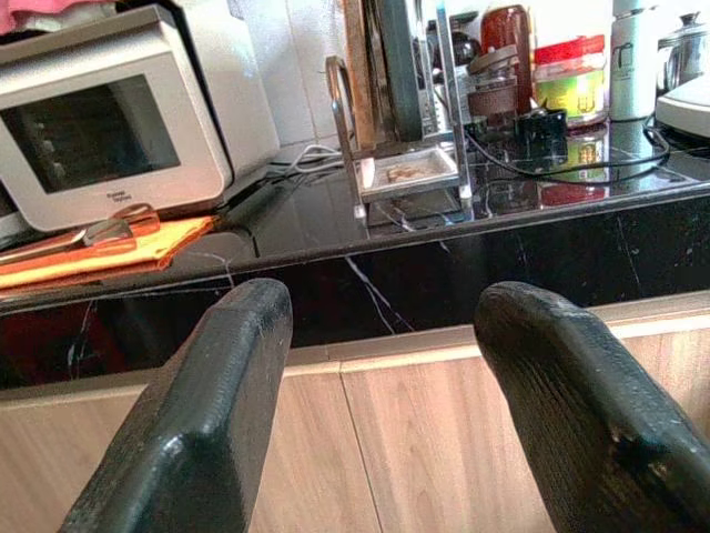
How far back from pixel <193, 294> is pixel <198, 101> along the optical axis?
Around 144 mm, I think.

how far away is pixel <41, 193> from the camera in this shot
Somewhere near 642 mm.

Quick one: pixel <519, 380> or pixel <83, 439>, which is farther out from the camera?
Pixel <83, 439>, I'd say.

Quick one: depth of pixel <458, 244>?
Around 383 mm.

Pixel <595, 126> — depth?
Around 620 mm.

